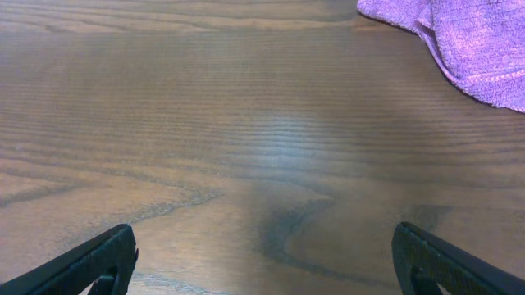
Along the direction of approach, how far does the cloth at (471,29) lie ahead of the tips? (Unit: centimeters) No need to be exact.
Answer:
about 15 centimeters
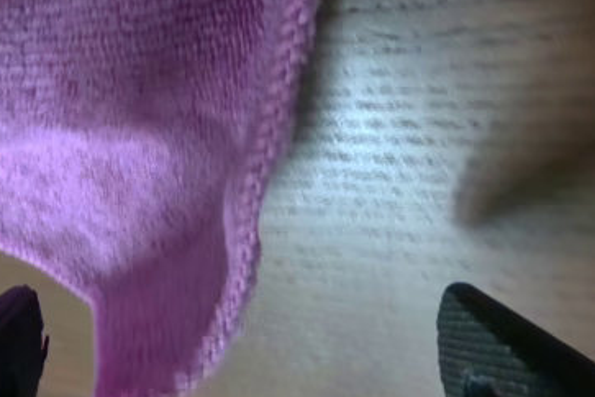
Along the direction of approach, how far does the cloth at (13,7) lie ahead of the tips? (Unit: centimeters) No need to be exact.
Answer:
about 2 centimeters
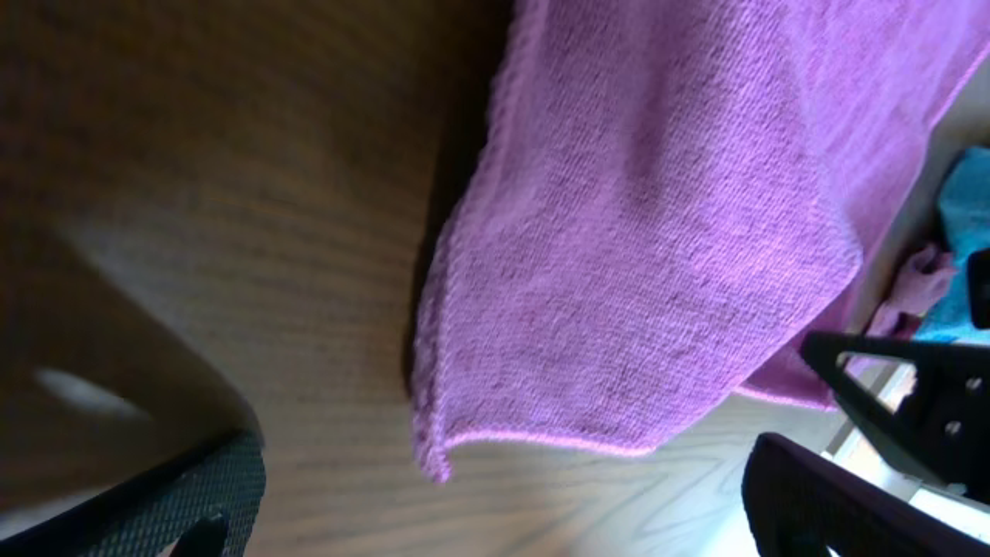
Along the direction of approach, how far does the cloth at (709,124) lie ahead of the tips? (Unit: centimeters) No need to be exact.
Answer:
about 5 centimeters
